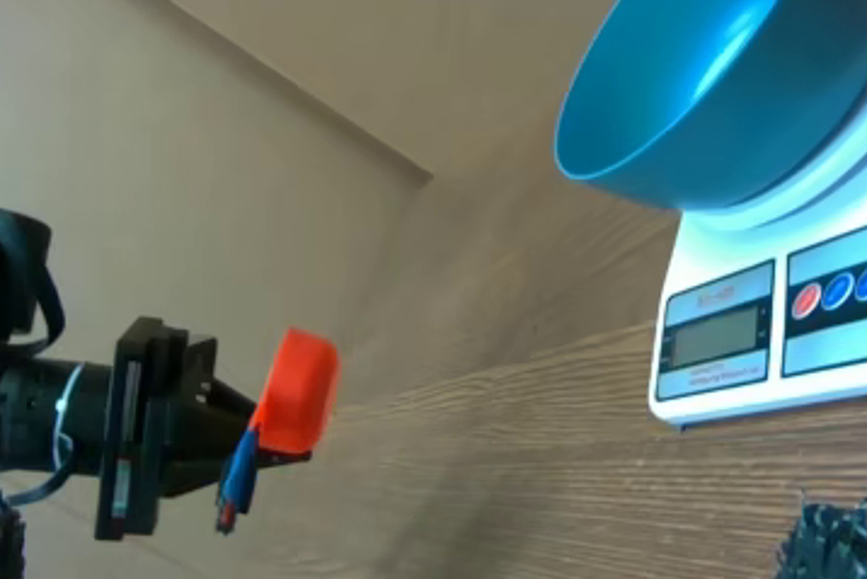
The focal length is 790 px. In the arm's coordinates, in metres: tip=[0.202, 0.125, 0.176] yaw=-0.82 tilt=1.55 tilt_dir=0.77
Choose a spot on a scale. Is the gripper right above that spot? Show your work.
Scale: at (827, 289)
Where the gripper would land: below the image
Error right in the image ~ 0.031 m
Error up in the image ~ 0.196 m
Image right, in the arm's axes = (cos(yaw), sin(yaw)) = (cos(-0.82), sin(-0.82)) = (0.682, -0.731)
Image up, in the arm's axes = (-sin(yaw), cos(yaw)) = (0.731, 0.682)
Move = error right * image right + error up * image up = 0.031 * (0.682, -0.731) + 0.196 * (0.731, 0.682) = (0.164, 0.111) m
Goal = tip + move = (0.202, 0.125) + (0.164, 0.111) = (0.366, 0.236) m
Distance to move = sqrt(0.164**2 + 0.111**2) = 0.198 m
Lined up (within 0.02 m)? 0.198 >= 0.02, so no
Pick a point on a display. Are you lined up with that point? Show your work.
Display: at (718, 337)
Where the gripper would land: below the image
Error right in the image ~ -0.016 m
Error up in the image ~ 0.226 m
Image right, in the arm's axes = (cos(yaw), sin(yaw)) = (cos(-0.82), sin(-0.82)) = (0.682, -0.731)
Image up, in the arm's axes = (-sin(yaw), cos(yaw)) = (0.731, 0.682)
Move = error right * image right + error up * image up = -0.016 * (0.682, -0.731) + 0.226 * (0.731, 0.682) = (0.154, 0.166) m
Goal = tip + move = (0.202, 0.125) + (0.154, 0.166) = (0.356, 0.291) m
Distance to move = sqrt(0.154**2 + 0.166**2) = 0.226 m
Lined up (within 0.02 m)? 0.226 >= 0.02, so no
